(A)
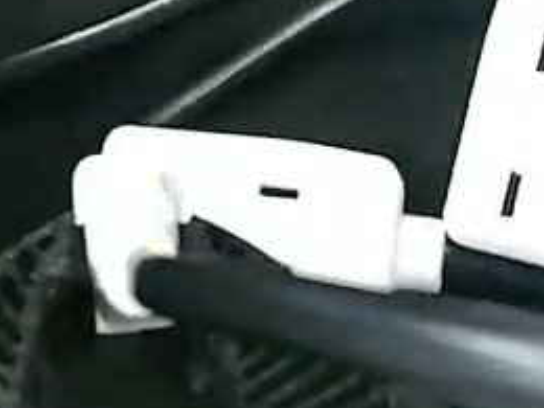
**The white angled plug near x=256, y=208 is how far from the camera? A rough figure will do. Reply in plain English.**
The depth is 15 centimeters.

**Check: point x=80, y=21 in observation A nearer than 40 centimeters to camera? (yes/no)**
yes

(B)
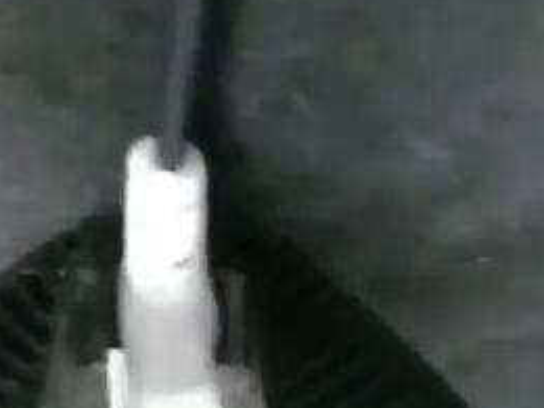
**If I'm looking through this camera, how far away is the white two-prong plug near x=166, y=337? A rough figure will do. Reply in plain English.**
Estimated at 11 centimeters.

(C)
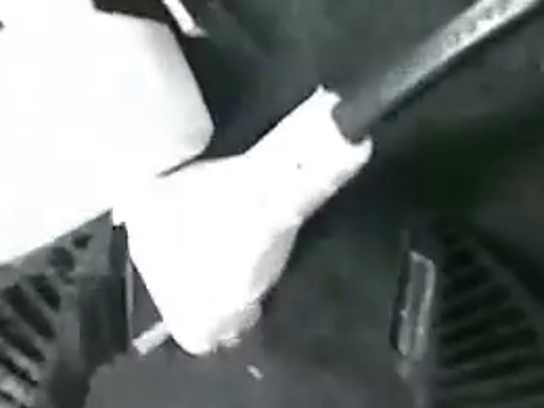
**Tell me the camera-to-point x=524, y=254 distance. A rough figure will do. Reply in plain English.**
Maybe 12 centimeters.

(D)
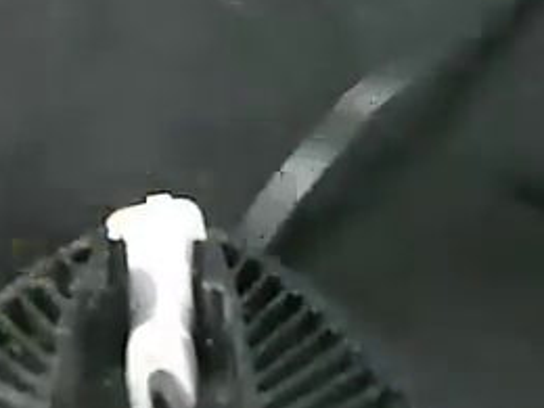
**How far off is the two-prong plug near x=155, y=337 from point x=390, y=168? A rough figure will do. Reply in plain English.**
I get 10 centimeters.

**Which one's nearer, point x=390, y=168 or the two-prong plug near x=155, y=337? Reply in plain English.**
Pretty sure it's the two-prong plug near x=155, y=337.

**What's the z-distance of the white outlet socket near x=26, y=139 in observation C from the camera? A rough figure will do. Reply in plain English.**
Roughly 13 centimeters.

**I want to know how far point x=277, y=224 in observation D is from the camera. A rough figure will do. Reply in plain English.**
Somewhere near 22 centimeters.

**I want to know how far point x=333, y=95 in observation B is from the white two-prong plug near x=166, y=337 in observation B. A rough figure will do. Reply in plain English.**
~4 centimeters

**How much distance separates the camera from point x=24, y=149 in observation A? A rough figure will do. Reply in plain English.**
It's about 18 centimeters away.

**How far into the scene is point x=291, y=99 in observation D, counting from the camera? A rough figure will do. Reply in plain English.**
Roughly 22 centimeters.

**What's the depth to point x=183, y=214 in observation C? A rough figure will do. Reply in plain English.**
12 centimeters, roughly.

